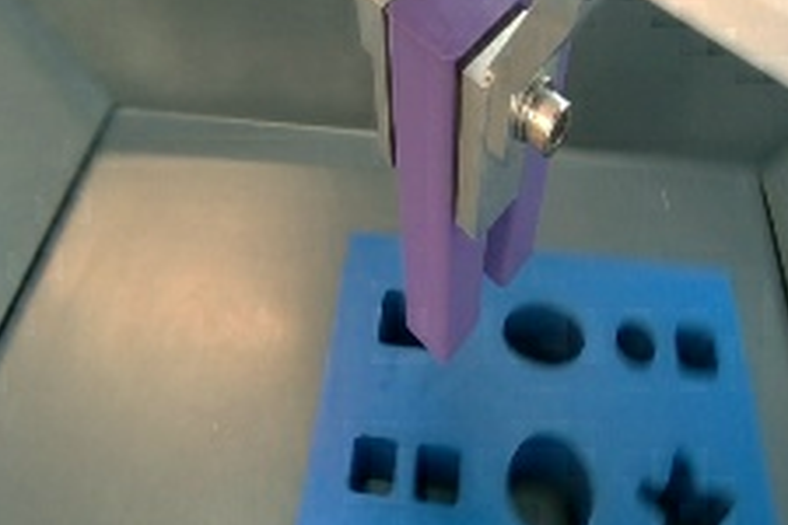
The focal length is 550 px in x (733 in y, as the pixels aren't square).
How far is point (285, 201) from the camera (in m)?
0.420
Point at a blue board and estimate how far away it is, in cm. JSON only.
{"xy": [565, 519], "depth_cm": 30.7}
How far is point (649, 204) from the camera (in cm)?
41.0
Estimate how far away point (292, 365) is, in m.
0.358
